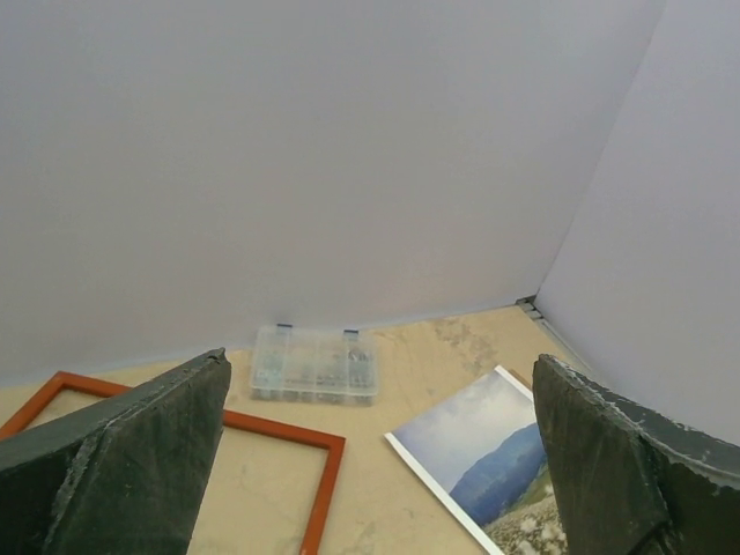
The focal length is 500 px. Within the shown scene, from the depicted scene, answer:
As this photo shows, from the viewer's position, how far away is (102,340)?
77.2 cm

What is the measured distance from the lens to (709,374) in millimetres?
809

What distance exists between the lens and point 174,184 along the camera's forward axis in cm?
68.0

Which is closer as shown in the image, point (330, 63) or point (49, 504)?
point (49, 504)

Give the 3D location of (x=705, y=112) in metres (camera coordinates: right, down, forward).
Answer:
(0.558, -0.274, 0.778)

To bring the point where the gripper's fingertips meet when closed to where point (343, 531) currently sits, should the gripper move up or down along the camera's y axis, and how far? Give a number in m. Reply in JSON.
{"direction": "down", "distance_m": 0.301}

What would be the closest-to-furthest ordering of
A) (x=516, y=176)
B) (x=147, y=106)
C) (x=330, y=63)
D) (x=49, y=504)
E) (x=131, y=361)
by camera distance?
(x=49, y=504), (x=147, y=106), (x=330, y=63), (x=131, y=361), (x=516, y=176)

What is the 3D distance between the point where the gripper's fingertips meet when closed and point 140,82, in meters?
0.58

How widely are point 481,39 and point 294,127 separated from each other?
1.009 feet

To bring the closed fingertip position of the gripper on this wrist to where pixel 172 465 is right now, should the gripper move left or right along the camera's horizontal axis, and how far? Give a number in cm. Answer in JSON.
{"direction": "left", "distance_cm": 4.8}

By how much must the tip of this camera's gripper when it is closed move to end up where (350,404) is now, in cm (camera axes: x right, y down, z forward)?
(-3.3, 18.1, 66.5)

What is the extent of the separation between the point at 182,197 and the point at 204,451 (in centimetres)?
61.9

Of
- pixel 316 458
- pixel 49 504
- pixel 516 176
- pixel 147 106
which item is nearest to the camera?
pixel 49 504

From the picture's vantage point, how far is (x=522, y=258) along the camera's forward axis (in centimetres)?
105.9

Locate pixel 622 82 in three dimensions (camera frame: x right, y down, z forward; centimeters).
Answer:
(46.8, -36.1, 88.3)

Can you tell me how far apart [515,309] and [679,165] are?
0.44m

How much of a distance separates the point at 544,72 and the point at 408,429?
2.046 ft

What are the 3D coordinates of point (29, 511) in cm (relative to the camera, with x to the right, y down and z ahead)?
(-4.7, 3.2, 7.1)

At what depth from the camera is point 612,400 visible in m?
0.10

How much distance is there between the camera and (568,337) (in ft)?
3.60

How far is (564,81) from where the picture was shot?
82.9 cm

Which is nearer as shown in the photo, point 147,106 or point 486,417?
point 147,106

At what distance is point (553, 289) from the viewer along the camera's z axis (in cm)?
112.6

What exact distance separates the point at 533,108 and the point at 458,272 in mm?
342

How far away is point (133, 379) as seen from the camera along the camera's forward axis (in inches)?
31.21

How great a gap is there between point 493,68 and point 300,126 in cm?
31.6

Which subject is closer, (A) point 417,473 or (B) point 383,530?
(B) point 383,530
